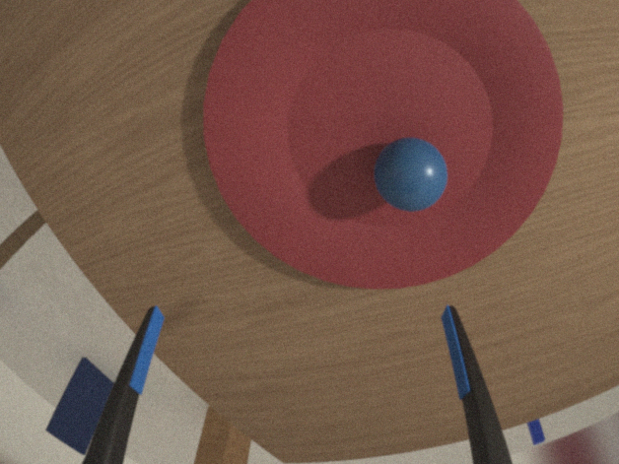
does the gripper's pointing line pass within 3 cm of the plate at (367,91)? no
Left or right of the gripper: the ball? right
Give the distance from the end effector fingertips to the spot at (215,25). 15.4 cm
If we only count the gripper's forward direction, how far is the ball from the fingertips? 6.5 cm
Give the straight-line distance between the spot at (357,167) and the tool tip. 10.6 cm
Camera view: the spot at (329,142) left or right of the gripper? right
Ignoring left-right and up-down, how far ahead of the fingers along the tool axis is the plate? 10.7 cm
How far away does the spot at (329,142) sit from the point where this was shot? 18.4 cm
